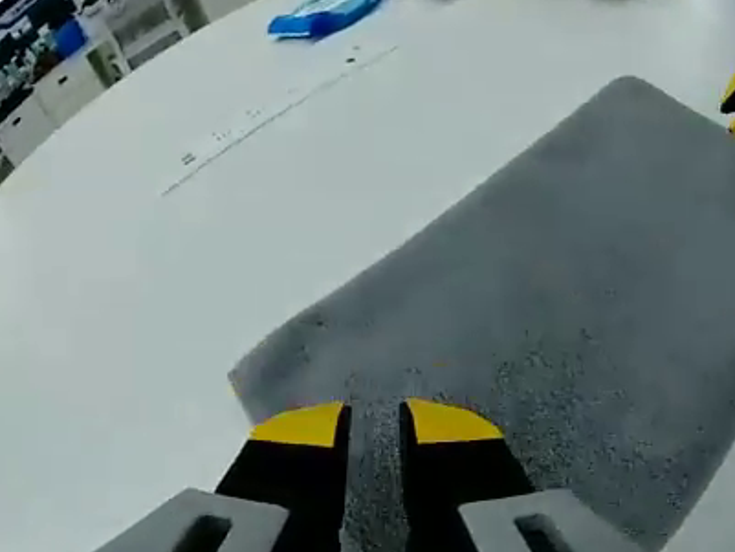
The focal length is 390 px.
the white worktop at (147, 312) z-depth - 238 millimetres
point (477, 44) depth value - 341 millimetres
more distant of point (308, 90) / point (631, 307) - Point (308, 90)
camera-nearest of point (307, 380) and point (701, 61) - Point (307, 380)
